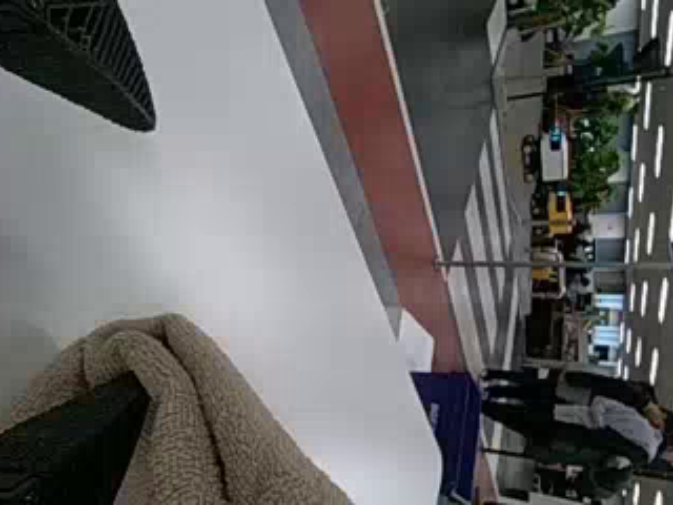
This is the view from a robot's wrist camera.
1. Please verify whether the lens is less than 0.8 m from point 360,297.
Yes
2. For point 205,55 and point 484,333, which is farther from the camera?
point 484,333
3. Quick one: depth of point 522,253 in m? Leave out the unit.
7.12
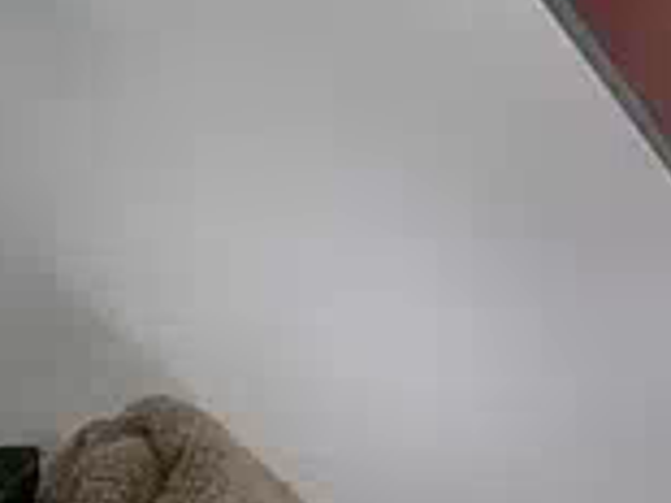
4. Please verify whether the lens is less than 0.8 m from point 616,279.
Yes
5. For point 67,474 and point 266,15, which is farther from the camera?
point 266,15
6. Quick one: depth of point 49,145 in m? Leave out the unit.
0.23
